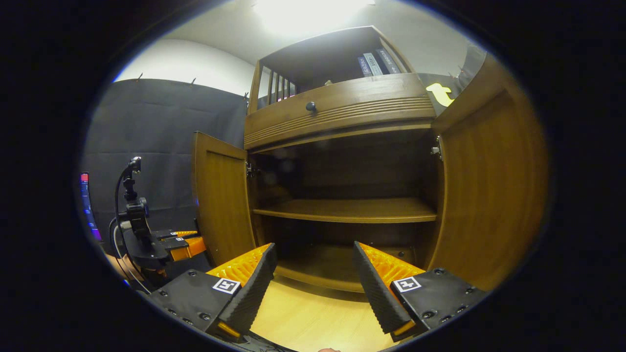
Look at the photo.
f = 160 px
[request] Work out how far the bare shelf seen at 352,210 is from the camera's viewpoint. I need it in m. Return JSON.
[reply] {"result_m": 0.434}
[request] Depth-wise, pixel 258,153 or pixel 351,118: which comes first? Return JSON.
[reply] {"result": "pixel 351,118"}
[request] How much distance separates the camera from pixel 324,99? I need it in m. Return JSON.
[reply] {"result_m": 0.360}
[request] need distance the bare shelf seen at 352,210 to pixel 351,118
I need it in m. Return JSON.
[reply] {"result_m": 0.281}
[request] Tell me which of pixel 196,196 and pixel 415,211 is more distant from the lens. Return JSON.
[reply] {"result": "pixel 415,211"}
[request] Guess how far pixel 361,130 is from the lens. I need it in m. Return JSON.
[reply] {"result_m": 0.326}
